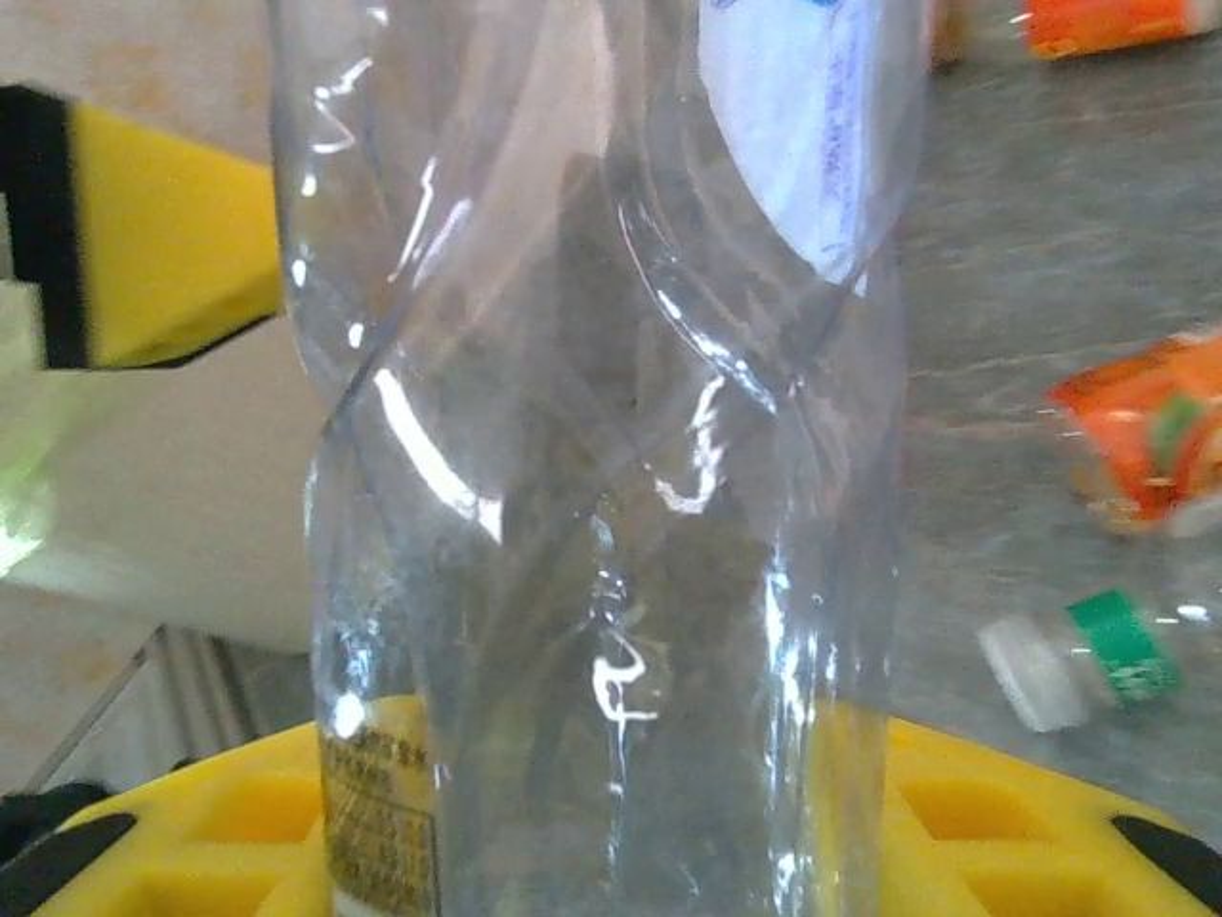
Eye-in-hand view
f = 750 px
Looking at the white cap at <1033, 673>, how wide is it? 2 cm, roughly.
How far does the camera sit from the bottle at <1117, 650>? The bottle at <1117, 650> sits about 24 cm away.
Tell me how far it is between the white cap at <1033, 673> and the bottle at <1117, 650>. They're about 3 cm apart.
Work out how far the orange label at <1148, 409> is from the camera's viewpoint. It's about 25 cm away.
